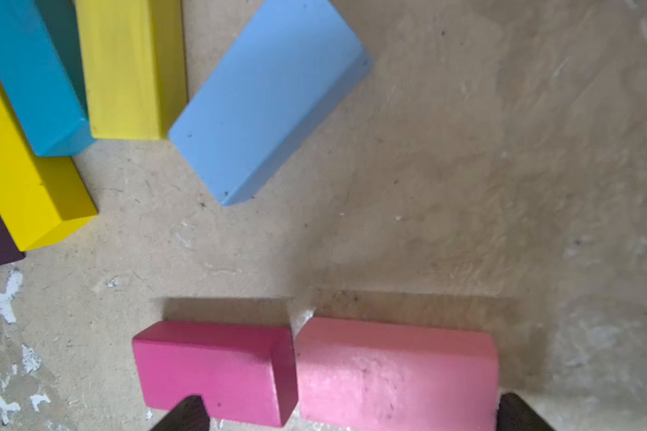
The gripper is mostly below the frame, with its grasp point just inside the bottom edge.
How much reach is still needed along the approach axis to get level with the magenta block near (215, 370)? About 0.8 in.
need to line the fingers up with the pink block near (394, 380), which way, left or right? Going by the photo, right.
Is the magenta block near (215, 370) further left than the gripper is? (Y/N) Y
